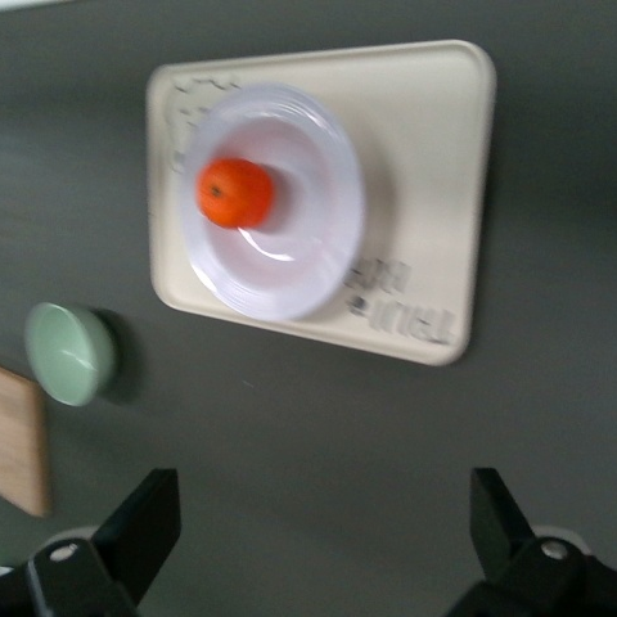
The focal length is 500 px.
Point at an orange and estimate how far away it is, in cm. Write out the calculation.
Pixel: (234, 189)
Edge pixels: (197, 192), (273, 192)
Size in pixels = 273 - 197 = 76 px
Real size ≈ 7.1 cm
Distance = focal length · real size / size in pixels = 500 · 7.1 / 76 = 46.7 cm
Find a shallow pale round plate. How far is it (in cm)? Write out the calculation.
Pixel: (274, 270)
Edge pixels: (271, 84), (271, 320)
Size in pixels = 320 - 84 = 236 px
Real size ≈ 22.0 cm
Distance = focal length · real size / size in pixels = 500 · 22.0 / 236 = 46.6 cm
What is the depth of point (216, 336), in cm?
58.1
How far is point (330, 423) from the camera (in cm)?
52.1
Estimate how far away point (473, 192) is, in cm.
40.9
